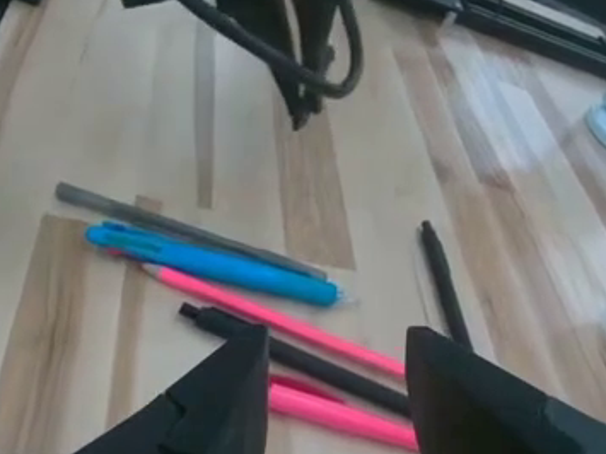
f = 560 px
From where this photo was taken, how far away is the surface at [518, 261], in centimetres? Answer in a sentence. The surface at [518, 261] appears at a camera distance of 40.7 centimetres.
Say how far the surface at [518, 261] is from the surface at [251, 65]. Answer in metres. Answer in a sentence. Measured in 3D, the distance from the surface at [518, 261] to the surface at [251, 65] is 0.250 metres.
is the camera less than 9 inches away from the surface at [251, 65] no
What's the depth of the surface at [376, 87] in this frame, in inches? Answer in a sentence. The distance from the camera to the surface at [376, 87] is 19.3 inches.
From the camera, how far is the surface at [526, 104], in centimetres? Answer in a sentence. Looking through the camera, the surface at [526, 104] is about 59.4 centimetres away.
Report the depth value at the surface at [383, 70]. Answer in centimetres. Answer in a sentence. From where the picture was taken, the surface at [383, 70] is about 51.6 centimetres away.
